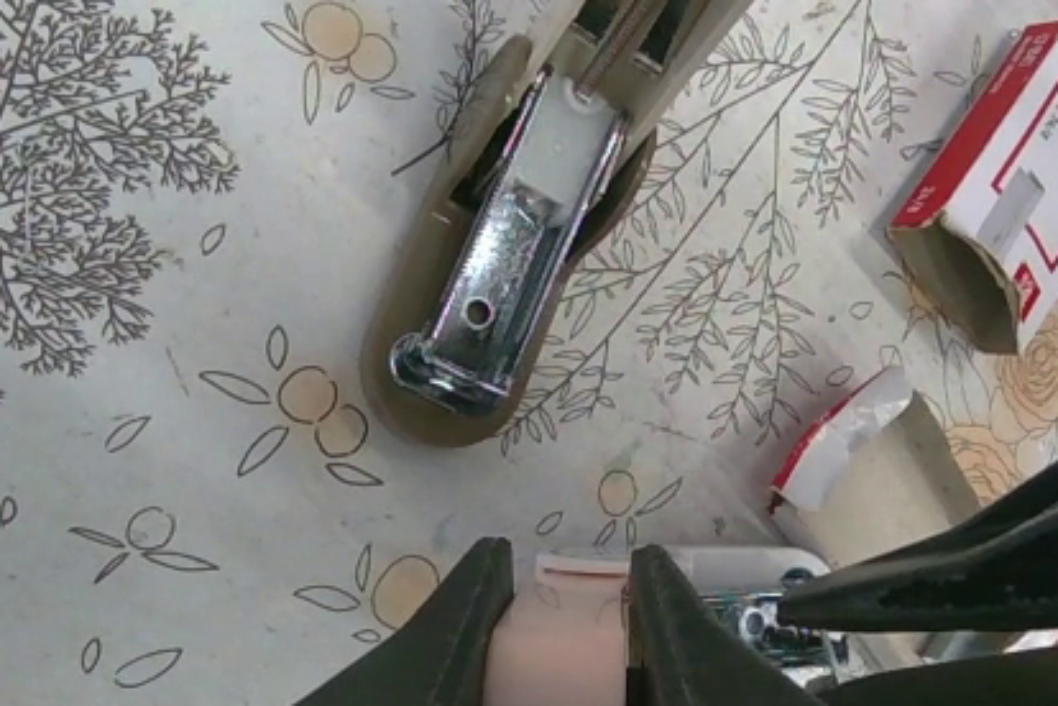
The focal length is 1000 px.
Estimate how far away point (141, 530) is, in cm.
15.0
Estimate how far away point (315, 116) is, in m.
0.163
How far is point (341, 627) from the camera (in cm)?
16.2
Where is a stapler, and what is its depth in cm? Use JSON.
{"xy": [548, 154], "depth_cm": 15.9}
